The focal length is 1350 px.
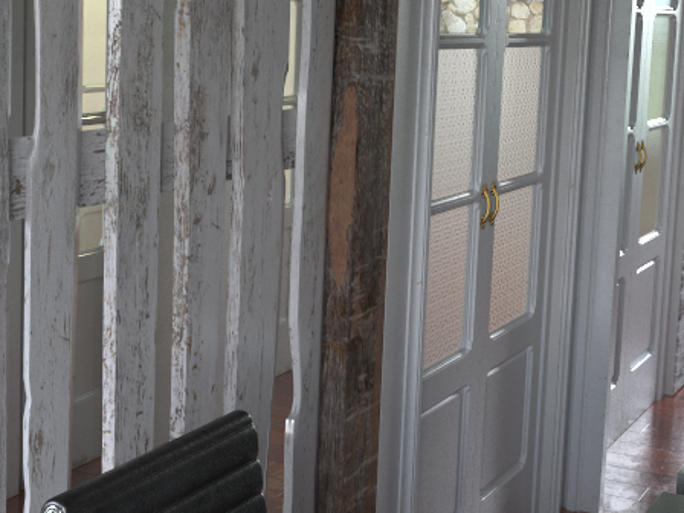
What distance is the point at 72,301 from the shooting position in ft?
6.92

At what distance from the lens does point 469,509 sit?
379 cm

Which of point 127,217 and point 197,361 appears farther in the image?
point 197,361

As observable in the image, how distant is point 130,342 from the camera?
226cm

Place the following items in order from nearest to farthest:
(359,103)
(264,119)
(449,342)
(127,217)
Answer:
(127,217) → (264,119) → (359,103) → (449,342)

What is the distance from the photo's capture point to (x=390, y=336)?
3061mm

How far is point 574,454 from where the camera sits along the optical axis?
14.3 feet

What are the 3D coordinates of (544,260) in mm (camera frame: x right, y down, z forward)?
(621, 12, 4125)

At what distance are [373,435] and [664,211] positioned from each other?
2757 millimetres

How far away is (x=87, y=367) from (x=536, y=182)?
171cm

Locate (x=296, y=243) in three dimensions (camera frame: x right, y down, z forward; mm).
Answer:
(-89, -27, 2728)

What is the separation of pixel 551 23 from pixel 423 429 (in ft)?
4.25

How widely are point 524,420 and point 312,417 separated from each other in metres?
1.45

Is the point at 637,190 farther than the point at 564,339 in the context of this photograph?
Yes

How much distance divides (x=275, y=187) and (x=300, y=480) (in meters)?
0.65

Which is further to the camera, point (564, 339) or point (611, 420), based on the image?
point (611, 420)

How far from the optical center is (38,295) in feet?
6.68

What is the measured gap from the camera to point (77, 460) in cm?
470

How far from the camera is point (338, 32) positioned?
2.77m

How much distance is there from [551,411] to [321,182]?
1.76 metres

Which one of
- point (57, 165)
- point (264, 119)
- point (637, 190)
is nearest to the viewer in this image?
point (57, 165)

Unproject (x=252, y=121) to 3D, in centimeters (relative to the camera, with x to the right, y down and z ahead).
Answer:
(-16, -25, 251)

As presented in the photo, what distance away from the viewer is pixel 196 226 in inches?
93.8
